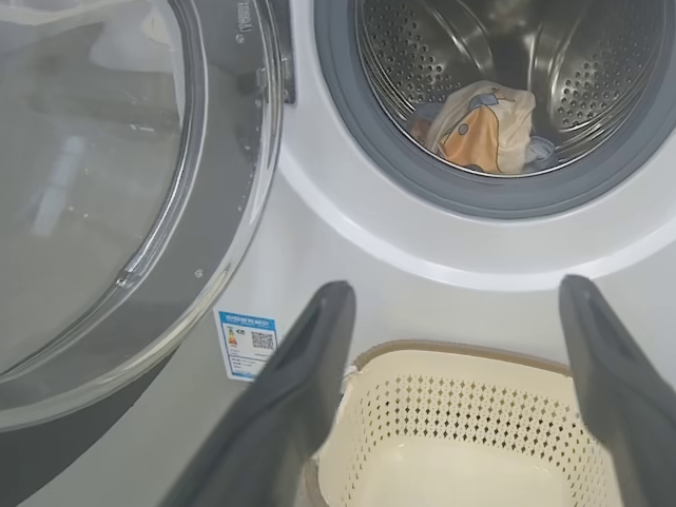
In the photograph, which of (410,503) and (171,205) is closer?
(171,205)

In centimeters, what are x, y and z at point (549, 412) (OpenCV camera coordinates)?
(22.9, 17.8, 54.2)

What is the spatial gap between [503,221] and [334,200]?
0.164m

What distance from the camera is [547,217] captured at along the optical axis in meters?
0.458

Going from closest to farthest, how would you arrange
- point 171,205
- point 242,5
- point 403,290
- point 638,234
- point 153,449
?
1. point 242,5
2. point 171,205
3. point 638,234
4. point 403,290
5. point 153,449

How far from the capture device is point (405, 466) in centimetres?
59.3

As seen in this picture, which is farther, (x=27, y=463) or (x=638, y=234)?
(x=638, y=234)

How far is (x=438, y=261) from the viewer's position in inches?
20.26

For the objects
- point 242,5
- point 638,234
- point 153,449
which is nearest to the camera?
point 242,5

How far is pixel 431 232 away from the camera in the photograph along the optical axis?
499mm

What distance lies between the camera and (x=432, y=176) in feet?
1.594

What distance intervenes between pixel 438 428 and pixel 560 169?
329 millimetres

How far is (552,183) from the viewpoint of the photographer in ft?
1.462

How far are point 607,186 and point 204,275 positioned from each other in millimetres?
334

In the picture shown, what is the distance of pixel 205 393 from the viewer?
699 millimetres

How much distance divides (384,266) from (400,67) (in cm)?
29.7

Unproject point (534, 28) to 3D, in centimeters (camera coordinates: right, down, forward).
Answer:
(26.5, -31.1, 64.5)

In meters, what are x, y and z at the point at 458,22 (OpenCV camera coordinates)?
(0.160, -0.319, 0.667)

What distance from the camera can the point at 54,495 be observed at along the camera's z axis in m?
0.605

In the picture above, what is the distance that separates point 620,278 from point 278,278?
34.4 cm

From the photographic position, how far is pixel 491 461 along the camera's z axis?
1.916ft

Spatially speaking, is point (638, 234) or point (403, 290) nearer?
point (638, 234)

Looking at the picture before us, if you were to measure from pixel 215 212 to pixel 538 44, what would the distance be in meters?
0.540
